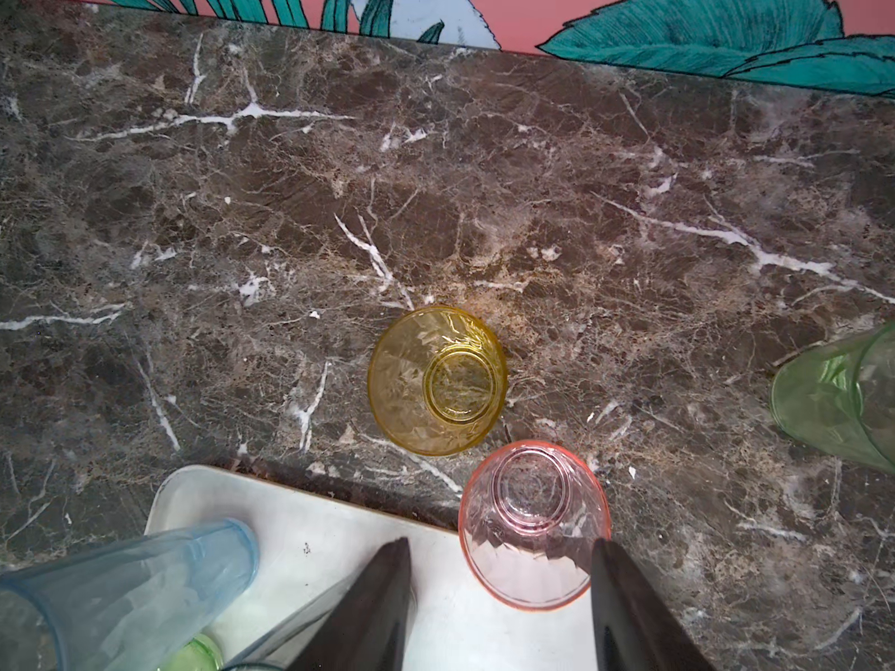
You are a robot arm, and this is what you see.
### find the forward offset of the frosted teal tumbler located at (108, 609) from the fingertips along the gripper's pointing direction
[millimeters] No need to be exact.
48 millimeters

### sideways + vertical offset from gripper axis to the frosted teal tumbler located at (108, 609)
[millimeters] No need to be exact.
left 194 millimeters, down 105 millimeters

